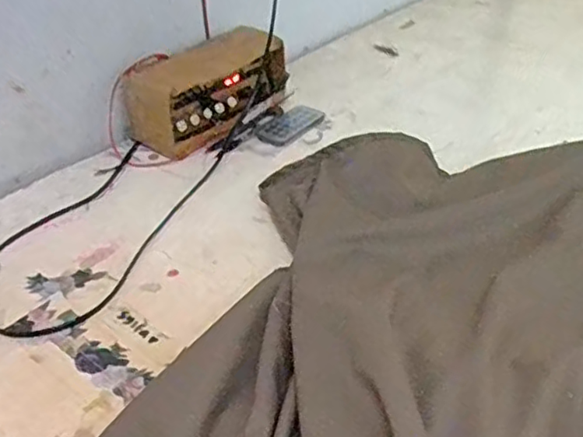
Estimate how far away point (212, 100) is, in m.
0.648
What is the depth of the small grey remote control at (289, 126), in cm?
70.5
